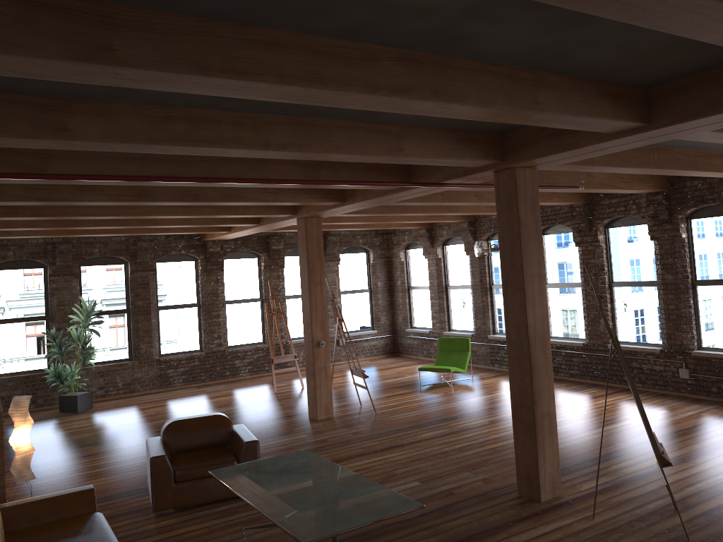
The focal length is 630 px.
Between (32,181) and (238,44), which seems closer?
(238,44)

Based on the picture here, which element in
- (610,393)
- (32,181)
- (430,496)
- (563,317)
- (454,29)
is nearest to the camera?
(454,29)

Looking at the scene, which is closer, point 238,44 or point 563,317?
point 238,44

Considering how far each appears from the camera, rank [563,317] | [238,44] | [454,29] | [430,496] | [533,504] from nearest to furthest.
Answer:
[238,44], [454,29], [533,504], [430,496], [563,317]

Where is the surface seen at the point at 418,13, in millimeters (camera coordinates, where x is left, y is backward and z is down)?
(-265, -2919, -1066)

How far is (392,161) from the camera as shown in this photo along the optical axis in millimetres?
5316

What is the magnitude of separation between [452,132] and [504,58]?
1.81 meters

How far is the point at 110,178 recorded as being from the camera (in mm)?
4717

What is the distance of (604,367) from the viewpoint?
1069 cm

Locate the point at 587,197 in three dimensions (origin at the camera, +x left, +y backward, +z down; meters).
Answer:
(-3.89, -10.79, -0.76)

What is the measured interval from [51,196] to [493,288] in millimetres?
9132

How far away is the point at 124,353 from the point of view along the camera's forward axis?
1278 centimetres

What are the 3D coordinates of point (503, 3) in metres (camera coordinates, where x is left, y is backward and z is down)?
(-0.65, -2.86, -1.09)

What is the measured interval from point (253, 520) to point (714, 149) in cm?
665

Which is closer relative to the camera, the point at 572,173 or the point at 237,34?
the point at 237,34

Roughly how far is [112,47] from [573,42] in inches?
93.8

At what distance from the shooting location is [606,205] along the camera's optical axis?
10.5 m

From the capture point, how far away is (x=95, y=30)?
256 cm

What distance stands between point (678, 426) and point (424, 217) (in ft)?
20.2

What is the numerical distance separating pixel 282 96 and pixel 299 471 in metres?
3.39

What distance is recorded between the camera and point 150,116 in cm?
410

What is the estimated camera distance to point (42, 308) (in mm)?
12078

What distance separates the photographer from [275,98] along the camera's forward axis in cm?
322
